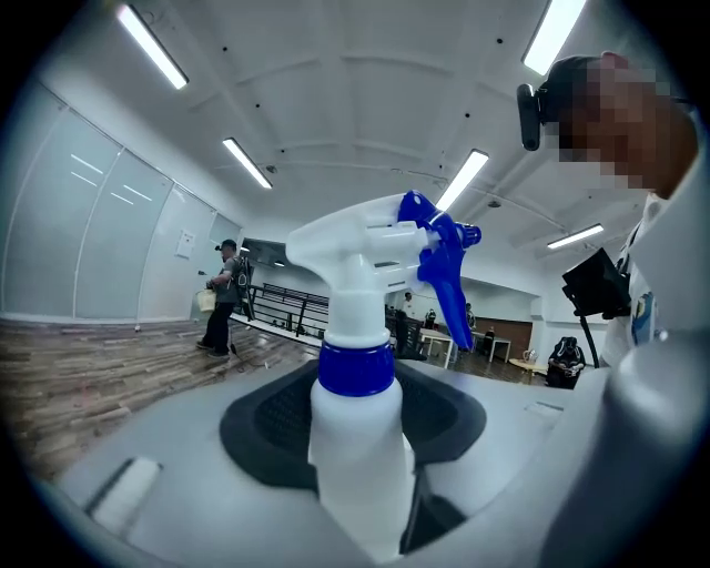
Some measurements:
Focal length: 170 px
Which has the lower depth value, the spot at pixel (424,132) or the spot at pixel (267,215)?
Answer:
the spot at pixel (424,132)
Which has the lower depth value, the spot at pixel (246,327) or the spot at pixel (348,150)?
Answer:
the spot at pixel (348,150)
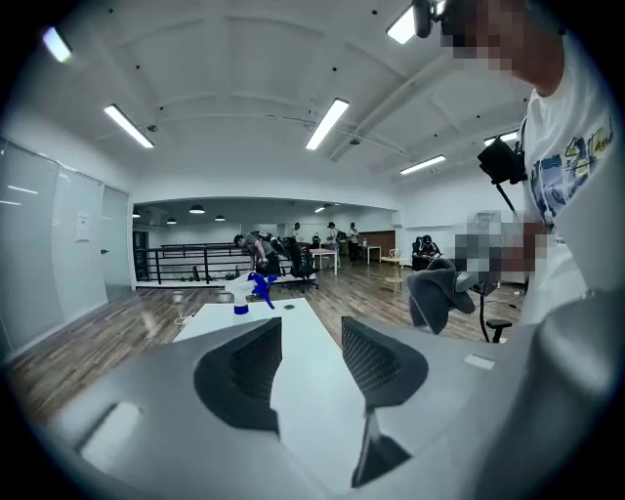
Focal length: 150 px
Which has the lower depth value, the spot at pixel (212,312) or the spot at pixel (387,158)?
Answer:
the spot at pixel (212,312)
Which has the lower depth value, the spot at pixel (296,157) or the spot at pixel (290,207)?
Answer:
the spot at pixel (296,157)
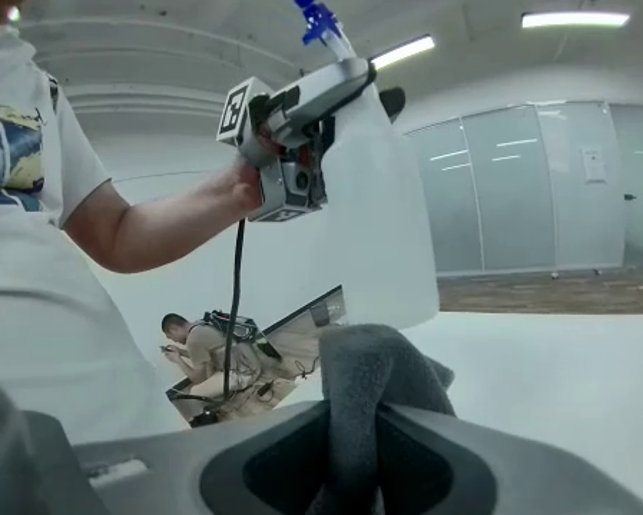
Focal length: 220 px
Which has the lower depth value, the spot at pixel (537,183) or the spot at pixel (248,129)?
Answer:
the spot at pixel (248,129)
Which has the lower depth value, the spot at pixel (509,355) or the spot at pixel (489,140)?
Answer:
the spot at pixel (509,355)
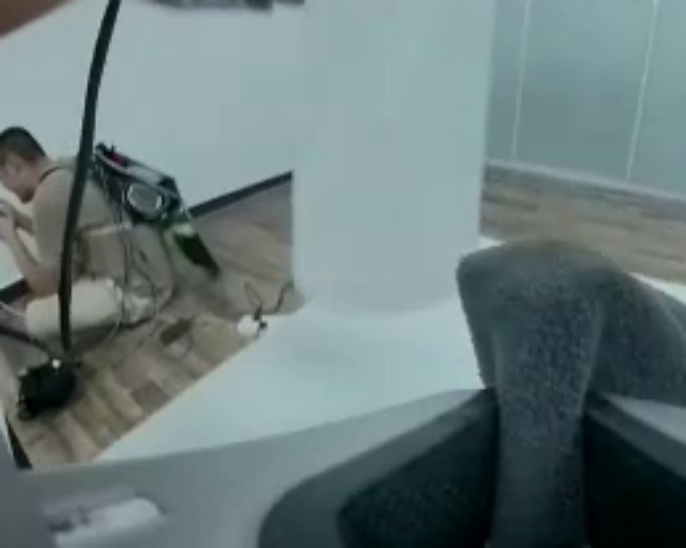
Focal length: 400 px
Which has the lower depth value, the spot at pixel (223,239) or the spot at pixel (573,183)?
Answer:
the spot at pixel (223,239)
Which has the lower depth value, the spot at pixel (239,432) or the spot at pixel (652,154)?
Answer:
the spot at pixel (239,432)
